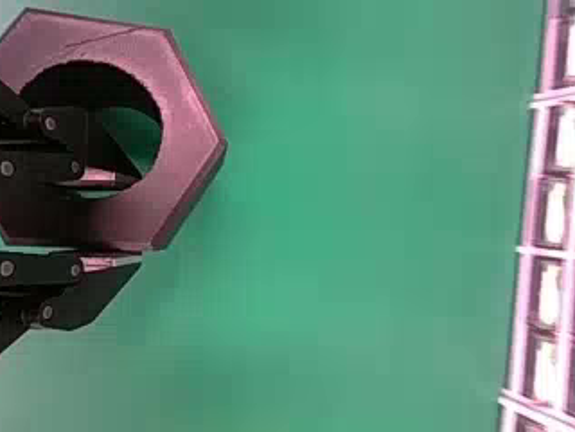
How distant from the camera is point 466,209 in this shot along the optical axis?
36.8cm

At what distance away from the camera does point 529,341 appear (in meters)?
0.398

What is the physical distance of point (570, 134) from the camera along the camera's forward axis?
1.254ft

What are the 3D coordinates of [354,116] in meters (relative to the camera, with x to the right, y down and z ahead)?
(0.052, -0.077, 0.299)

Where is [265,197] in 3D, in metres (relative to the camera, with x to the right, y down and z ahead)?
(-0.015, -0.013, 0.267)

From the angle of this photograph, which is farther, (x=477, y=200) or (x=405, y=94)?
(x=477, y=200)

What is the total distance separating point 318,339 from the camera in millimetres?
293

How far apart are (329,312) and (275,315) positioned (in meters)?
0.046

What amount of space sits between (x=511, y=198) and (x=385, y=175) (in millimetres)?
178

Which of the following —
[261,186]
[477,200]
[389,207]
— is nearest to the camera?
[261,186]

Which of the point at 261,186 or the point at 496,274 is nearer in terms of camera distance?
the point at 261,186

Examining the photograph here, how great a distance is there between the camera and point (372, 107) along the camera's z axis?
1.010 ft

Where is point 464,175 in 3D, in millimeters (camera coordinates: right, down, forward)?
(169, -39, 364)

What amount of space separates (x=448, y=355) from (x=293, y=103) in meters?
0.276

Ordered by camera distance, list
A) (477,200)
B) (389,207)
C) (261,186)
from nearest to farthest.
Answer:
(261,186)
(389,207)
(477,200)

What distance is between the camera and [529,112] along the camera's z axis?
41.2 centimetres

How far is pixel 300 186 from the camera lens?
0.916 ft

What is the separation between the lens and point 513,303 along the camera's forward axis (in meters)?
0.412

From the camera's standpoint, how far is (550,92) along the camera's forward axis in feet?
1.323

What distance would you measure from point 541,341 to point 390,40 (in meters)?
0.332

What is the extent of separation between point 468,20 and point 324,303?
0.964 ft

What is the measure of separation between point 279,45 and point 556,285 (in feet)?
1.159

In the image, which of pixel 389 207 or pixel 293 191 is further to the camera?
pixel 389 207
